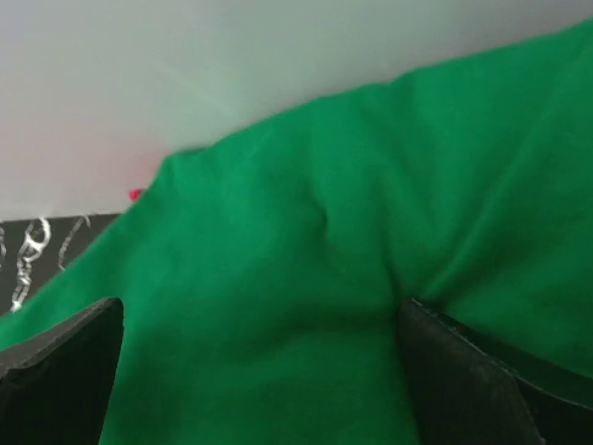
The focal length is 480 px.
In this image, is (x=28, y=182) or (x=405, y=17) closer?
(x=405, y=17)

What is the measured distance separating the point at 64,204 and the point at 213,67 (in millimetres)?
220

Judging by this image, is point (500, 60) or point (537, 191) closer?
point (537, 191)

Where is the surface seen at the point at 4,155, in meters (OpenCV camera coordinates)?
(-0.174, -0.040, 0.274)

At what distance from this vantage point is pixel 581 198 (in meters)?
0.134

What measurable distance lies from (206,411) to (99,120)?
0.156 metres

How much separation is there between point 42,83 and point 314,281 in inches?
5.91

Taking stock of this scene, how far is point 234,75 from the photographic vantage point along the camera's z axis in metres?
0.192

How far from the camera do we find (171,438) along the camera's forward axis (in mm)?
141

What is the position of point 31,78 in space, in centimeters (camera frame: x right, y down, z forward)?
(-11.5, -6.2, 20.2)

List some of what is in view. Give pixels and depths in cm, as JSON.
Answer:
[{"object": "green cloth", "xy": [357, 268], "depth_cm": 15.4}]

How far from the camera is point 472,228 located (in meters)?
0.141

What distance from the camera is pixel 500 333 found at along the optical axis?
0.411 feet

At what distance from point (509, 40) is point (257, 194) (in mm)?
99

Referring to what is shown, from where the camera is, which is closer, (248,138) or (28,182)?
(248,138)

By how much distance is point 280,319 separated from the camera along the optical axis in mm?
151

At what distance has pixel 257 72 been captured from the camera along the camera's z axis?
0.189 meters

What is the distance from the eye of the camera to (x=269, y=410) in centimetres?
13.7
